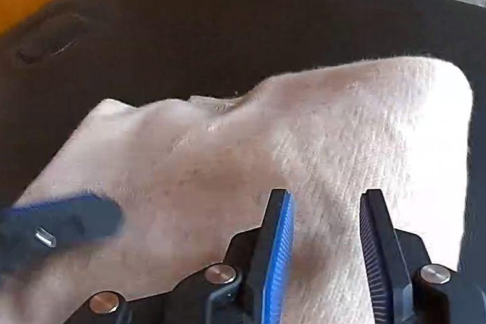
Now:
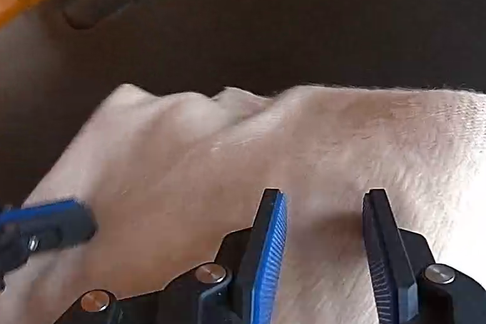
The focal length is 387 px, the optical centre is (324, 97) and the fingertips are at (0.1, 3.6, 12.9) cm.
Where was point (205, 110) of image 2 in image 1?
[186, 112]
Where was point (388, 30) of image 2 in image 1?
[326, 36]
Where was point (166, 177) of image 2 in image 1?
[153, 178]
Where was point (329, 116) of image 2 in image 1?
[307, 97]
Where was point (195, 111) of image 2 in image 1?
[176, 114]
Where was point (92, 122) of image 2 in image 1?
[79, 133]
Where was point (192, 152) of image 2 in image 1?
[182, 151]
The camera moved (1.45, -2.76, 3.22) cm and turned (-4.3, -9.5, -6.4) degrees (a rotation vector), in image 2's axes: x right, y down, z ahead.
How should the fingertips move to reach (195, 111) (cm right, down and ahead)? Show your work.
Match in image 1: (176, 114)
Lens distortion: too large to triangulate
Depth by eye ~ 22.7 cm
Right of the camera ~ -7.9 cm
Down from the camera ~ 0.8 cm
From the fingertips = (right, down, depth) - fingertips = (-7.9, 0.8, 22.7) - (0.1, 3.6, 12.9) = (-8.0, -2.8, 9.8) cm
Between the fingers? no
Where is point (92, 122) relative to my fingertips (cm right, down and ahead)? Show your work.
Match in image 1: (79, 133)
Lens distortion: too large to triangulate
Depth by eye ~ 23.6 cm
Right of the camera ~ -16.2 cm
Down from the camera ~ 1.7 cm
From the fingertips = (right, down, depth) - fingertips = (-16.2, 1.7, 23.6) - (0.1, 3.6, 12.9) = (-16.3, -1.9, 10.7) cm
Between the fingers? no
